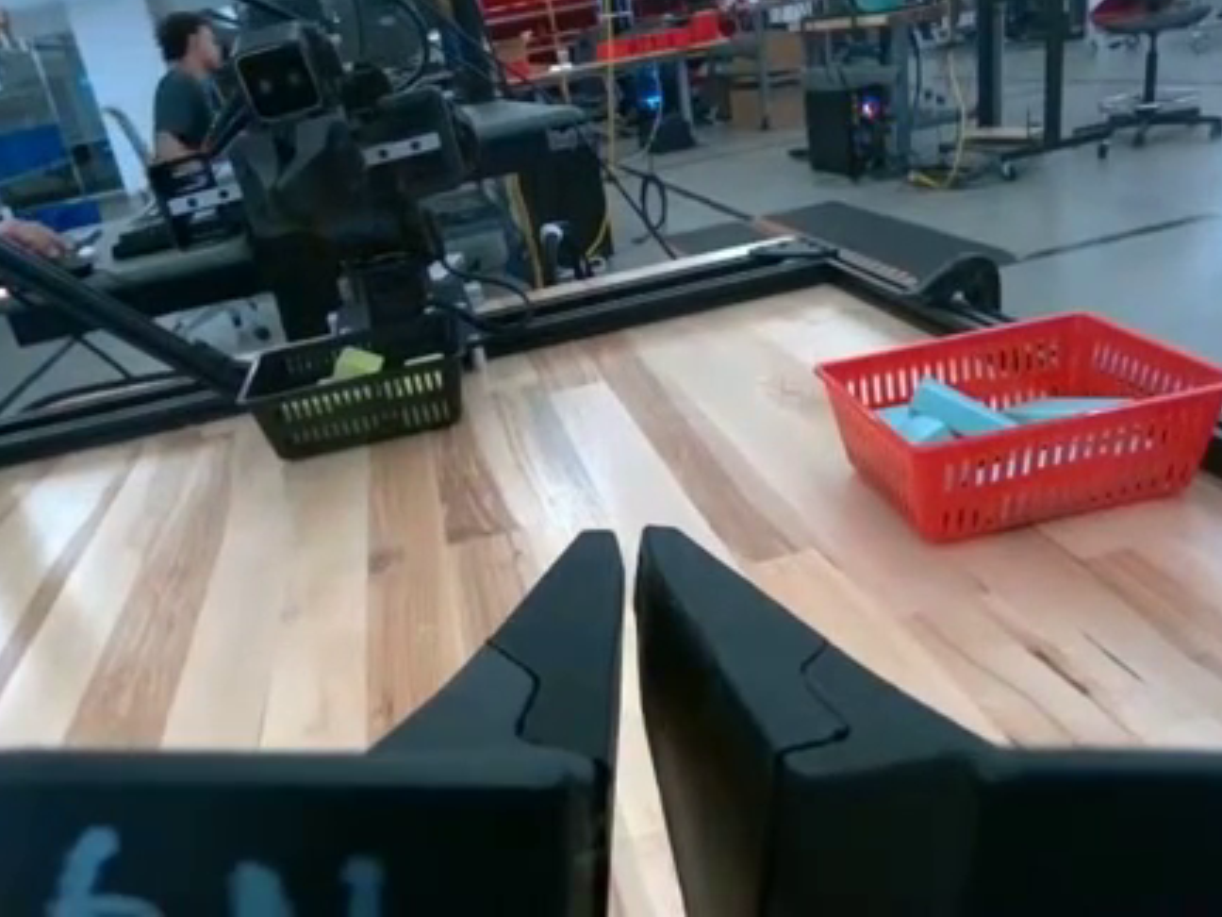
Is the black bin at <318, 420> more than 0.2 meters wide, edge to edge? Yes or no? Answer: No
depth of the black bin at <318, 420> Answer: About 616 millimeters
